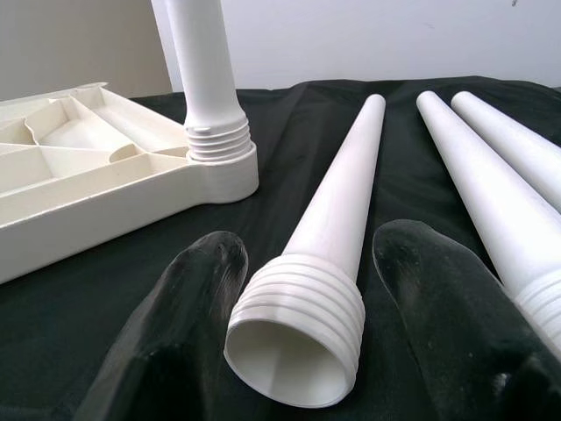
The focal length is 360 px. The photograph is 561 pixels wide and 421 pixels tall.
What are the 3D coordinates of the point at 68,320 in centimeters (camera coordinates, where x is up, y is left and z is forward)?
(-5.3, 9.8, 16.2)

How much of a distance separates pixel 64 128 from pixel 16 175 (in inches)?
5.97

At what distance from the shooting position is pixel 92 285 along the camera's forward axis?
0.184 m

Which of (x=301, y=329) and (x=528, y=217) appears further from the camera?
(x=528, y=217)

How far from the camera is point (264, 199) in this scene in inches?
10.03

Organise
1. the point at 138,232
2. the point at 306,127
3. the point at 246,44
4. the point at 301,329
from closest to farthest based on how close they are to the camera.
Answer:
the point at 301,329, the point at 138,232, the point at 306,127, the point at 246,44

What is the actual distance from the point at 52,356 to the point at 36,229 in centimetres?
7.6

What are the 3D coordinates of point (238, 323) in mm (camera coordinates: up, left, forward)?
(-36, 13, 109)

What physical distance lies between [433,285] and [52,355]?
15.2 centimetres

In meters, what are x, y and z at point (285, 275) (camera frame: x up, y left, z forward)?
(-0.024, -0.002, 0.120)

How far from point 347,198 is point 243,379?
0.345 ft

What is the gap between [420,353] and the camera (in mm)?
79

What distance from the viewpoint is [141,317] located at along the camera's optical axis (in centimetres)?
6.2

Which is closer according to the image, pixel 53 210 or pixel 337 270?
pixel 337 270

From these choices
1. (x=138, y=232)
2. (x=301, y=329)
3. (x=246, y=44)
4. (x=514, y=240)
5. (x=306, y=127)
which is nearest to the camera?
(x=301, y=329)

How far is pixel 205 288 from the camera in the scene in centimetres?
6.9

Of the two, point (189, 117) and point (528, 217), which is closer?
point (528, 217)

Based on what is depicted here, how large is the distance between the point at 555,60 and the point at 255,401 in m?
0.582

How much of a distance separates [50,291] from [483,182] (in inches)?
9.53

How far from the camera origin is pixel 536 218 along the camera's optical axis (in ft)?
0.510

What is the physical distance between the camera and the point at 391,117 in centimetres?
41.0

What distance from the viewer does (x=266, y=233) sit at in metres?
0.217

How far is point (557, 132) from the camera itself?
31.0 cm
